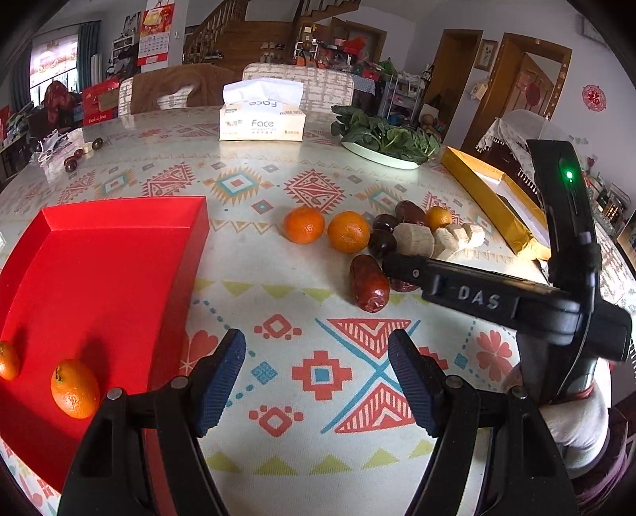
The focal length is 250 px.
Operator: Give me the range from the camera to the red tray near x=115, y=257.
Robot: Approx. 16.0 cm
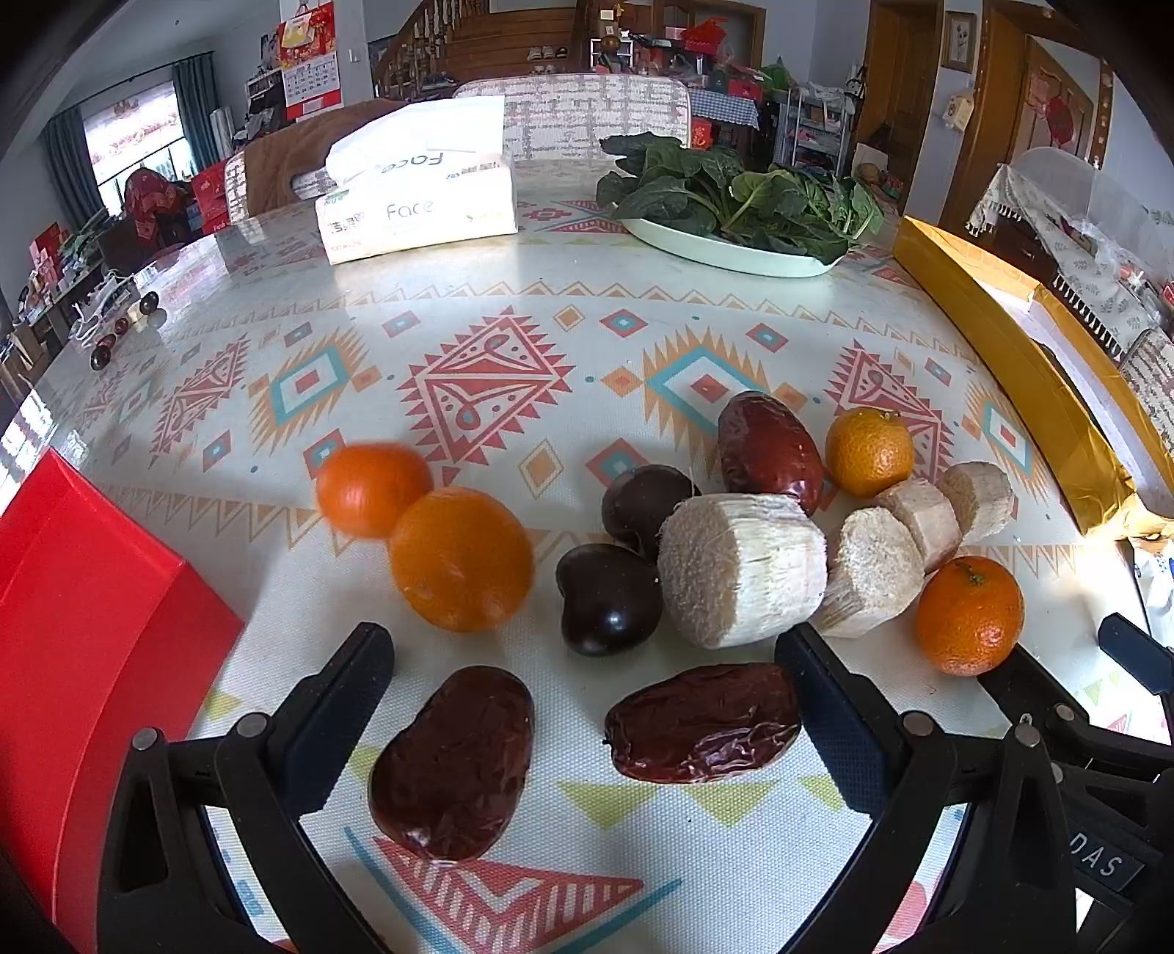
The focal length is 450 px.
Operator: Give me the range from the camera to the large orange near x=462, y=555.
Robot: Approx. 9.3 cm
